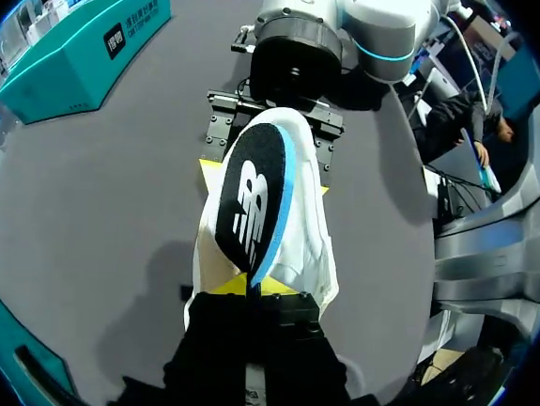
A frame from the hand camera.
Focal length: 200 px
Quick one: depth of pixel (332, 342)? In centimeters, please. 19.6 cm
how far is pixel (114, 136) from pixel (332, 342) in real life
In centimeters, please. 39.7 cm
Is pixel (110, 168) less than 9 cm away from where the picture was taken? No
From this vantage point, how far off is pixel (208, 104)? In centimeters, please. 24.5 cm
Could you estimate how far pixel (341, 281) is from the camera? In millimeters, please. 220 mm
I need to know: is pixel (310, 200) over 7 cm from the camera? Yes
